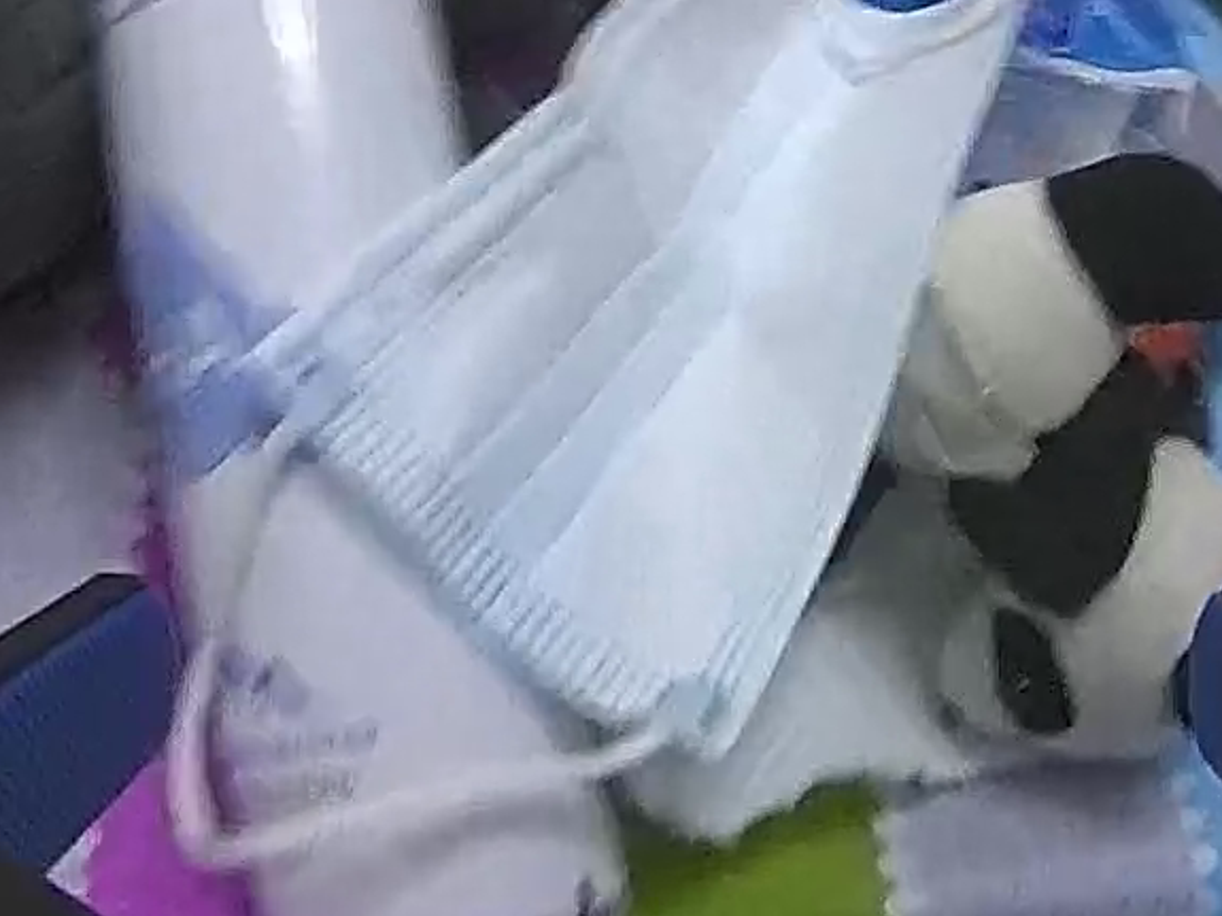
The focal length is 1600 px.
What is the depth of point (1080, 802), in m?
0.28
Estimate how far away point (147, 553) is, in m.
0.29
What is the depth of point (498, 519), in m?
0.24
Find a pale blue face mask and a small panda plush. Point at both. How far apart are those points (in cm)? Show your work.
Pale blue face mask: pixel (604, 381), depth ≈ 25.9 cm
Small panda plush: pixel (1053, 392), depth ≈ 26.7 cm
Gap in the image plane ≈ 7.6 cm
Depth gap = 26.7 − 25.9 = 0.8 cm
Straight-line distance = √(gap in the image plane² + depth gap²) = √(7.6² + 0.8²) = 7.6 cm
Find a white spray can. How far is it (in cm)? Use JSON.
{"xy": [273, 45], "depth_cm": 25.1}
